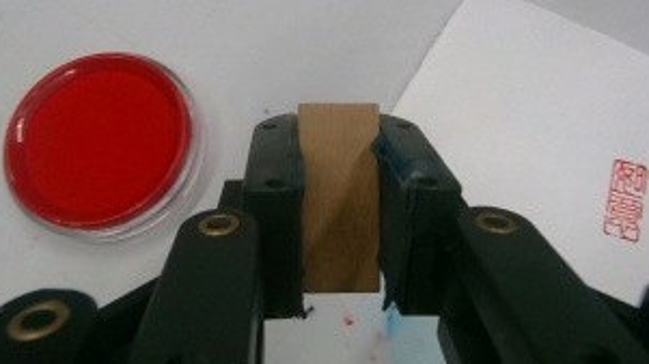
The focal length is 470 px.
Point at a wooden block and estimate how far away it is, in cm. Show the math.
Position in the image: (337, 126)
Edges: (338, 104), (338, 291)
Span in pixels = 291 − 104 = 187 px
True span ≈ 4.1 cm
Distance from the camera = focal length × true span / span in pixels = 470 × 4.1 / 187 = 10.3 cm
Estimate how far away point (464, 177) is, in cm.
18.8
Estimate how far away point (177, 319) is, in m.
0.058
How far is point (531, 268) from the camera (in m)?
0.068
